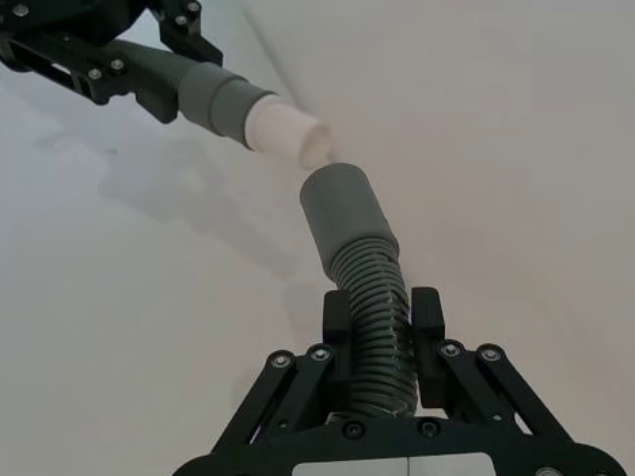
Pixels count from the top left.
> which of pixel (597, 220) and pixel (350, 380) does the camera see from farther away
pixel (597, 220)
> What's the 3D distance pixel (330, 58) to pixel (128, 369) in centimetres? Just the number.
32.6
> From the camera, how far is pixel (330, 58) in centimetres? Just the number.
49.9
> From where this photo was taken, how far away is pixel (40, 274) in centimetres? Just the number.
34.5
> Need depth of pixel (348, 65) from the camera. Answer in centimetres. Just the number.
48.0
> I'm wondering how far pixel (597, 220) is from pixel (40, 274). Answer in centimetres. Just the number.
34.0
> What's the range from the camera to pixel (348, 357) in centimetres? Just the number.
15.5
